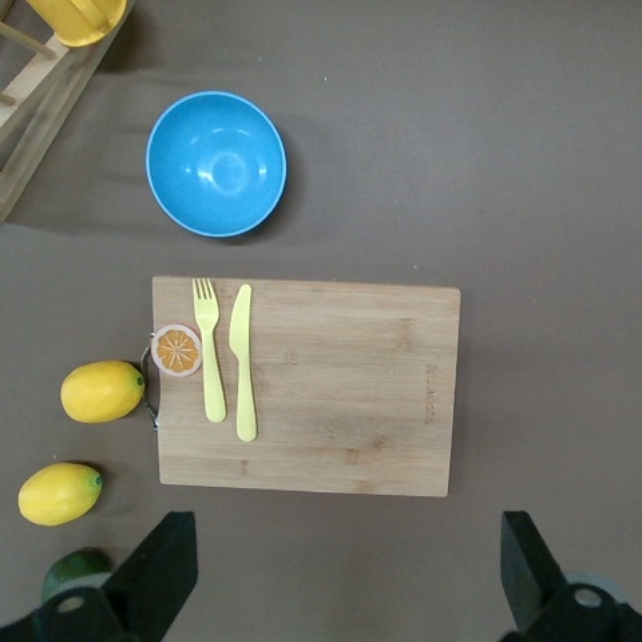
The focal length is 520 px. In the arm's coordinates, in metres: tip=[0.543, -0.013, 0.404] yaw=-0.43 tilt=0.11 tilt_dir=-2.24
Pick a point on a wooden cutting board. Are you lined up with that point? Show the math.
Wooden cutting board: at (353, 360)
Going straight down, the gripper lands at: (382, 312)
Offset right in the picture ≈ -0.032 m
Offset up in the picture ≈ -0.052 m
Picture right, in the arm's axes = (cos(yaw), sin(yaw)) = (cos(-0.43), sin(-0.43)) = (0.909, -0.417)
Picture up, in the arm's axes = (-sin(yaw), cos(yaw)) = (0.417, 0.909)
Move = offset right · picture right + offset up · picture up = -0.032 · (0.909, -0.417) + (-0.052) · (0.417, 0.909) = (-0.051, -0.034) m
Target = tip + move = (0.543, -0.013) + (-0.051, -0.034) = (0.492, -0.047) m
Distance to move = √((-0.051)² + (-0.034)²) = 0.061 m
Lined up (within 0.02 m)? 0.061 ≥ 0.02, so no
